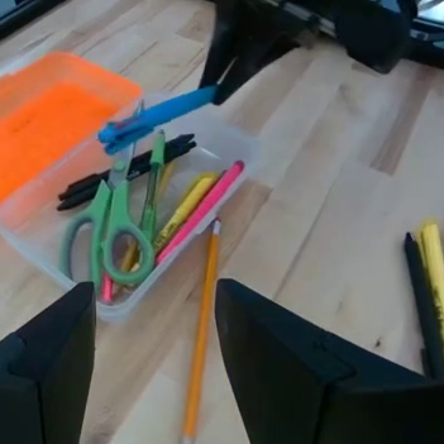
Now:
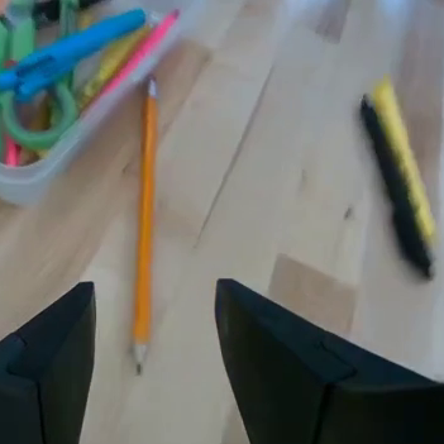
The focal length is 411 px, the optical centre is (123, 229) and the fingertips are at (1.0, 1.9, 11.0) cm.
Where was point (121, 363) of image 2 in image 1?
out of view
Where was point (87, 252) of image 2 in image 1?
[156, 361]
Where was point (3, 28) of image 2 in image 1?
[107, 188]
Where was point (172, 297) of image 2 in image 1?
[217, 403]
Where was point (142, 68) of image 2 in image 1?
[209, 213]
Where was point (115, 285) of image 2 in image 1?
[173, 390]
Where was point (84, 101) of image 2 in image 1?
[162, 243]
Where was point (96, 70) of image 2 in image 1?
[174, 215]
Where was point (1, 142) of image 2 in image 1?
[101, 277]
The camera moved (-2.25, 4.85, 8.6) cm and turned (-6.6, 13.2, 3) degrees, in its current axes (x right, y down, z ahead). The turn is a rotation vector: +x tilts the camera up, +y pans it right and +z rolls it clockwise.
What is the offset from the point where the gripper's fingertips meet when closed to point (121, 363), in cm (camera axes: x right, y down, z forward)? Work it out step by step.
In image 1: out of view, so can't triangulate
Depth ≈ 18.3 cm
Right of the camera = (x - centre x) × depth / focal length = (121 - 123) × 18.3 / 411 = -0.1 cm
Down from the camera = (y - centre y) × depth / focal length = (363 - 229) × 18.3 / 411 = 6.0 cm
Offset = (right, down, depth) - fingertips = (-0.1, 6.0, 18.3) - (1.0, 1.9, 11.0) = (-1.1, 4.1, 7.3) cm
Is that point where the fingertips would close? no
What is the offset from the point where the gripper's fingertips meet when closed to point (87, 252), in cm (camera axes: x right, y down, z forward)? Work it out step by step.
In image 1: (156, 361)
Lens distortion: small
Without the rotation = (156, 361) rotated by (6.6, -13.2, -3) degrees = (67, 312)
Parallax in y = 312 - 252 = 60 px
Pixels from centre = 312 - 229 = 83 px
Depth = (focal length × move down - pixels from centre × move ahead) / parallax = (411 × 4.85 - 83 × 8.6) / 60 = (1993.35 - 713.8) / 60 = 1279.55 / 60 = 21.3 cm
Right of the camera = (x - centre x) × depth / focal length = (87 - 123) × 21.3 / 411 = -1.9 cm
Down from the camera = (y - centre y) × depth / focal length = (252 - 229) × 21.3 / 411 = 1.2 cm
Offset = (right, down, depth) - fingertips = (-1.9, 1.2, 21.3) - (1.0, 1.9, 11.0) = (-2.9, -0.7, 10.3) cm
Is that point where the fingertips would close? no
